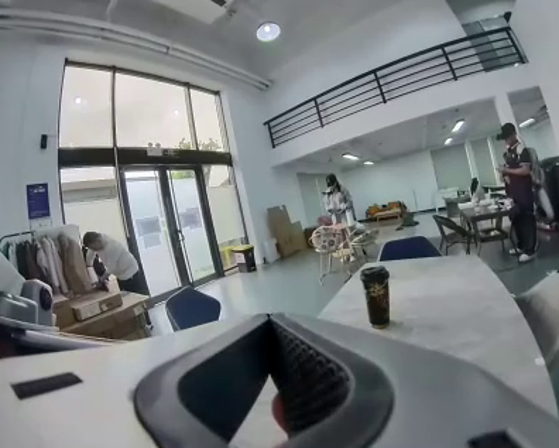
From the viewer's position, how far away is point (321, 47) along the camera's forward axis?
4.019 meters

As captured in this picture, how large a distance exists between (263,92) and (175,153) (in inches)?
126.62

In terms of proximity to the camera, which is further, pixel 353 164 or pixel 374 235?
pixel 353 164

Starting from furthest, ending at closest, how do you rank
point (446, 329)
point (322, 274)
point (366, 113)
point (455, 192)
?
point (455, 192) > point (366, 113) > point (322, 274) > point (446, 329)

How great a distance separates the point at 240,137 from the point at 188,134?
119.9cm

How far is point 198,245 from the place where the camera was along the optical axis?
12.922 feet

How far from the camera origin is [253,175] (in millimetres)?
4759

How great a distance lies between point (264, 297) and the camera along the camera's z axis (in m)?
2.959

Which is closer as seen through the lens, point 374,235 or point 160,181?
point 374,235

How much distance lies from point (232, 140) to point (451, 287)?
4.690 metres

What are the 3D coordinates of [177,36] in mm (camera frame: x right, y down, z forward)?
(-1971, -3648, 2992)

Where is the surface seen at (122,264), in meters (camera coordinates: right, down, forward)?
(-1.914, 0.525, 2.210)

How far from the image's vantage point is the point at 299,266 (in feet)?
13.555

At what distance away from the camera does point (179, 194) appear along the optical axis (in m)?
3.763

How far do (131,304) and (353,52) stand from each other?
18.656 feet

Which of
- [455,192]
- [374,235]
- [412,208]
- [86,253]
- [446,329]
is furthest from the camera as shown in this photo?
[412,208]

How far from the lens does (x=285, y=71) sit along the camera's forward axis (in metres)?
4.683

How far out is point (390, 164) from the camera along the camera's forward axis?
588.5 cm

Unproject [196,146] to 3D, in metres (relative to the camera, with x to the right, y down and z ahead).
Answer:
(-1.716, -1.612, 4.054)

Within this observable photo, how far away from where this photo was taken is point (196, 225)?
3.964 m

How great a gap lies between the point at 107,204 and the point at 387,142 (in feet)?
19.386

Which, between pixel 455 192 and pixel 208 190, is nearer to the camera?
pixel 208 190

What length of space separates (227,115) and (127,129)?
2.239 m
